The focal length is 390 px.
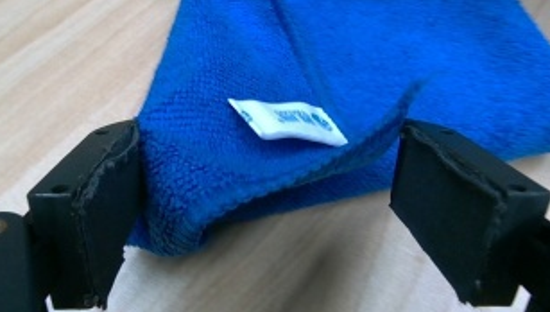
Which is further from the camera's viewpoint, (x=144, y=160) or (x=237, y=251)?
(x=237, y=251)

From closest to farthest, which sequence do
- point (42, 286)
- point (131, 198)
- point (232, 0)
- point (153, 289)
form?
point (42, 286), point (131, 198), point (153, 289), point (232, 0)

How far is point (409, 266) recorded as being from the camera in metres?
0.13

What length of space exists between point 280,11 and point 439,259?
0.381ft

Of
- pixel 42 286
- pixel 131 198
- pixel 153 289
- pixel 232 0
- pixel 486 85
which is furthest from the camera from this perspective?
pixel 232 0

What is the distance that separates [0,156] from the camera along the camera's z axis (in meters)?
0.14

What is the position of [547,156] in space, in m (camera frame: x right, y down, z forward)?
(0.096, 0.000, 0.145)

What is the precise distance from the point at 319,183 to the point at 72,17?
0.14 meters

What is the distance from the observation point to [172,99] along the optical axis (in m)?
0.10

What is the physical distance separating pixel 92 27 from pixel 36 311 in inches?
6.01

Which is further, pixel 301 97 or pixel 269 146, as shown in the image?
pixel 301 97

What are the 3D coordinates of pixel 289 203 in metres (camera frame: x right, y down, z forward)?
(0.004, 0.016, 0.132)

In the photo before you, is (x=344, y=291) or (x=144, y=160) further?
(x=344, y=291)

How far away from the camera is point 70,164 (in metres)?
0.08

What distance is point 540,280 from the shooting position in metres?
0.07

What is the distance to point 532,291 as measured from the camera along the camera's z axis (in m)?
0.07

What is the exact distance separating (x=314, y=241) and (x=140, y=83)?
0.09m

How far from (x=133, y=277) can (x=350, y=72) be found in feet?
0.34

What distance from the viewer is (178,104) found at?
4.02 inches

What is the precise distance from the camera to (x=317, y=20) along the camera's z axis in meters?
0.17

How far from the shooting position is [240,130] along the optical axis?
102 mm

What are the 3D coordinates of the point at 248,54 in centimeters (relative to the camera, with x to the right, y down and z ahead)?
(-1.0, -3.6, 13.7)

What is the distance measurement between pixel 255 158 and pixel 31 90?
0.12 metres
